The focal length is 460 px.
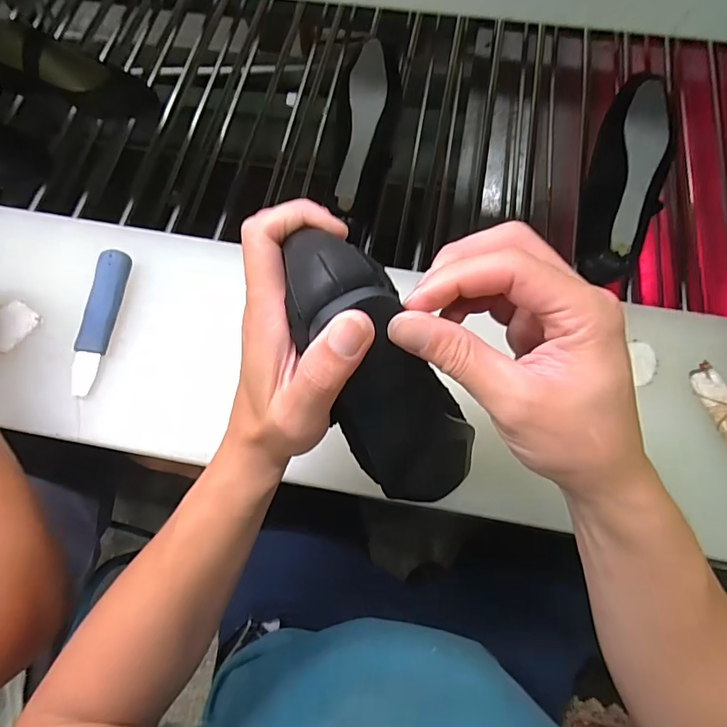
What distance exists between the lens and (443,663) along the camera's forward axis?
342 mm

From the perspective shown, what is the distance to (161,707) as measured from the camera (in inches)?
12.28

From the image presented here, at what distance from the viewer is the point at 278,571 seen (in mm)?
526

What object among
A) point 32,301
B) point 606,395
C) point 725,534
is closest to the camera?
point 606,395

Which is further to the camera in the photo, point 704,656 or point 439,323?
point 704,656

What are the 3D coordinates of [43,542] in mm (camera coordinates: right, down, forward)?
(-266, 149, 382)

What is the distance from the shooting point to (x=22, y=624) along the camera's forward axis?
348 millimetres

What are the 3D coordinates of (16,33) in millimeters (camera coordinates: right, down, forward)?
(-444, -422, 588)

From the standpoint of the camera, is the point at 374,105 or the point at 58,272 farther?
the point at 374,105

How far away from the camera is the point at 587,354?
0.672ft

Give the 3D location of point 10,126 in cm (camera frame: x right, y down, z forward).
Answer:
(-48.2, -32.3, 62.9)

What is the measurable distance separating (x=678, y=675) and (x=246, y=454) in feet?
0.884

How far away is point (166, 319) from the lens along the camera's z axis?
20.29 inches

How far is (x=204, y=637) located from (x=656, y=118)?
2.294 feet

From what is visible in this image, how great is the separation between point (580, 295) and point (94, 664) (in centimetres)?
35.0

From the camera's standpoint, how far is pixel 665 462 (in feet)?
1.446

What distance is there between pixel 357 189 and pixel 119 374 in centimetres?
34.4

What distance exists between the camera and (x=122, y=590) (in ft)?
1.015

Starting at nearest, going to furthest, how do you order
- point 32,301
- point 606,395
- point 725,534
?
point 606,395 < point 725,534 < point 32,301

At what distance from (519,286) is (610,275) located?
1.287 ft

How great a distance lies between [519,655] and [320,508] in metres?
0.327

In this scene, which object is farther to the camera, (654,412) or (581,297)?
(654,412)

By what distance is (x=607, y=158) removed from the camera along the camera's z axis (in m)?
0.563
